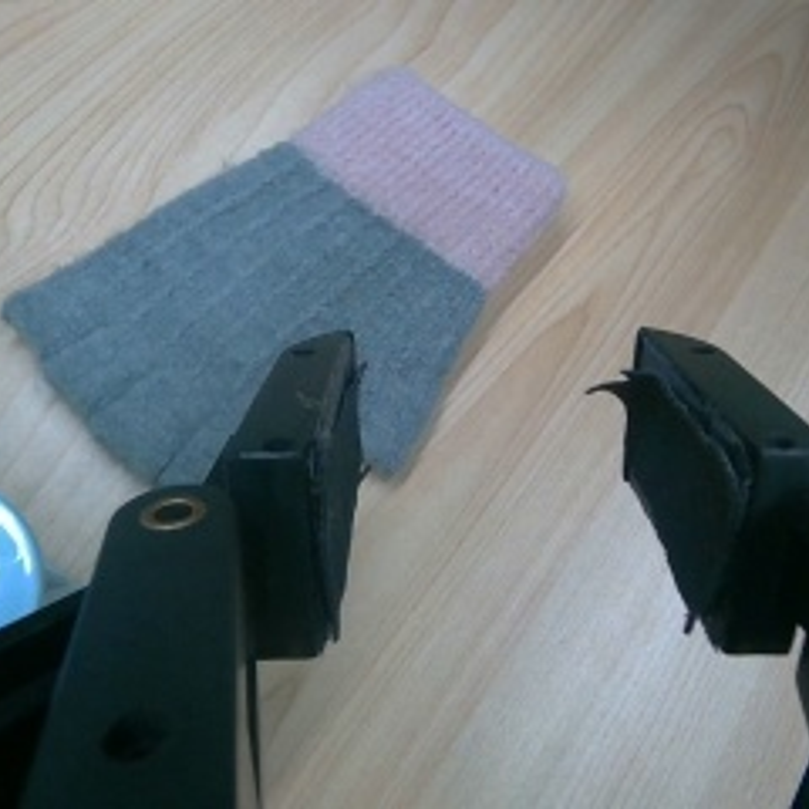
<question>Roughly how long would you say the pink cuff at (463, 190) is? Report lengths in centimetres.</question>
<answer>8 cm</answer>
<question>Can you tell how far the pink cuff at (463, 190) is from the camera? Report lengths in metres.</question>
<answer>0.25 m</answer>
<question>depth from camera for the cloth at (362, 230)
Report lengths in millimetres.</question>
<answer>240 mm</answer>
